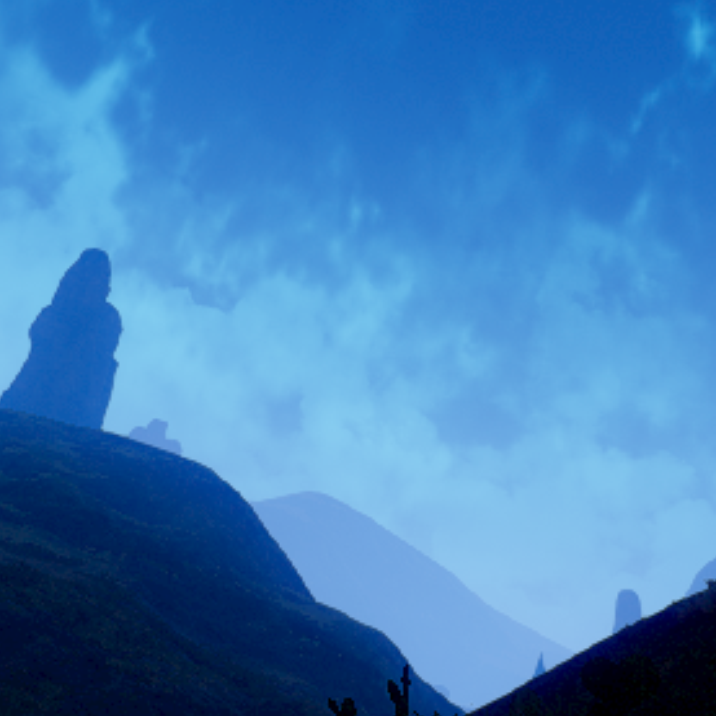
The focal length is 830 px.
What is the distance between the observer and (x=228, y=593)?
60.6 m

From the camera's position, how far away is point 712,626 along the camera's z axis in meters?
8.29

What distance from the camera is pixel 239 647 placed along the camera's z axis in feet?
180

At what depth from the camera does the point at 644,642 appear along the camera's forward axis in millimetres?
9046

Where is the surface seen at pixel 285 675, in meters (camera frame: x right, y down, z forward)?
(-4.45, 19.84, 52.27)

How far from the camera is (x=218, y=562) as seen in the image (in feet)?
214

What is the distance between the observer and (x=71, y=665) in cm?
3229

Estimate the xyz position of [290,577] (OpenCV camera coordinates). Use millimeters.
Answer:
(-5944, 19720, 75033)

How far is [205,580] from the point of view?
60656 millimetres

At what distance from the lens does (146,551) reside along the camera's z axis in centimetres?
6048

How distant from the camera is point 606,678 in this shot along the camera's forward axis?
3.10 m
